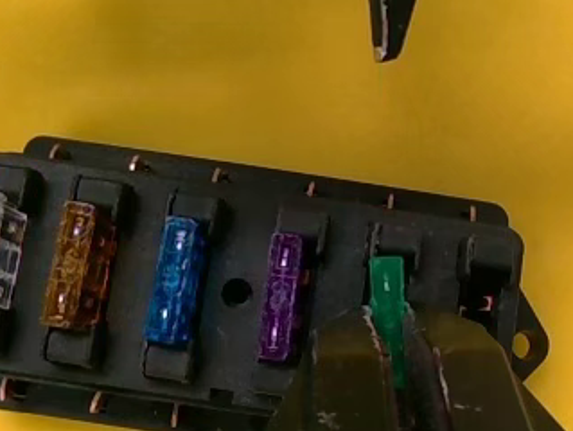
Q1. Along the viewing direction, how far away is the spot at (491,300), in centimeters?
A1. approx. 12 cm

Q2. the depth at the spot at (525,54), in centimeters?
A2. approx. 15 cm

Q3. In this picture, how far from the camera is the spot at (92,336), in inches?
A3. approx. 5 in

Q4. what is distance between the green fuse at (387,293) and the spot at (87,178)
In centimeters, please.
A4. approx. 6 cm

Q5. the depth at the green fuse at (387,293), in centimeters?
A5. approx. 11 cm

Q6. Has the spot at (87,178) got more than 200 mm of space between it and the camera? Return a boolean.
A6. false

